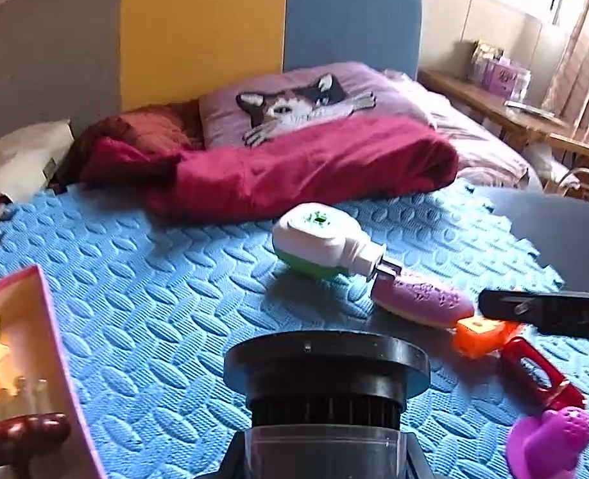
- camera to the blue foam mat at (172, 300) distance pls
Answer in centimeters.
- 26.3 centimeters.
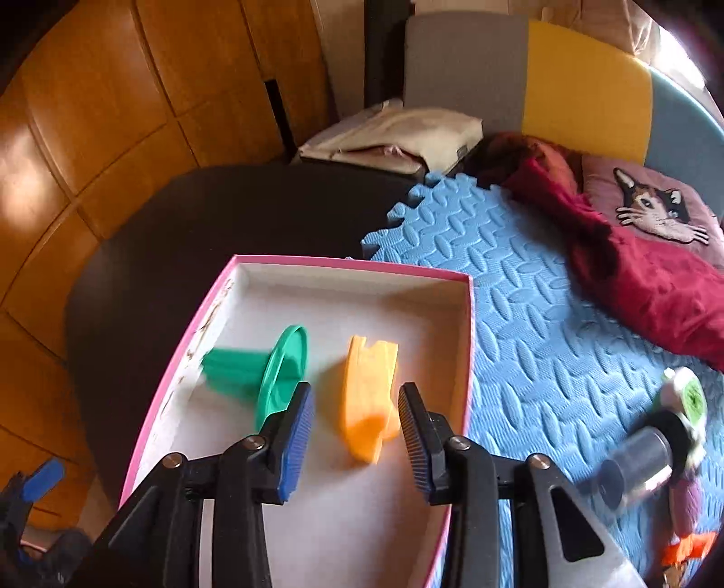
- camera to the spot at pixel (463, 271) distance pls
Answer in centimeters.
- 20.9 centimeters.
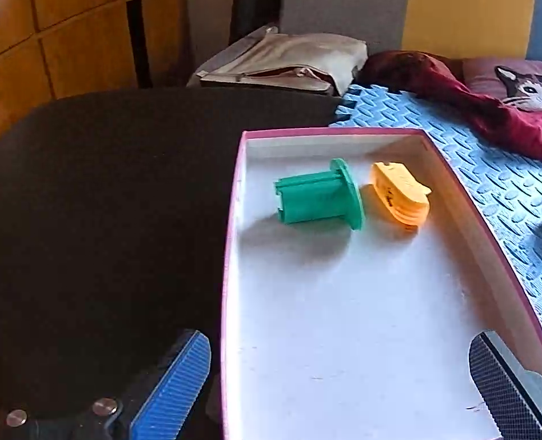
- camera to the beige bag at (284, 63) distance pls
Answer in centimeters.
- 63.7 centimeters.
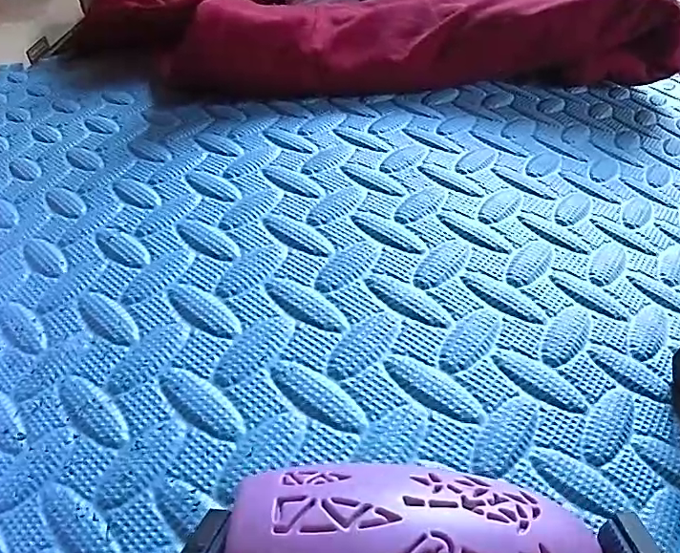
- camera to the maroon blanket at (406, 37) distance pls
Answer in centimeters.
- 29.0 centimeters.
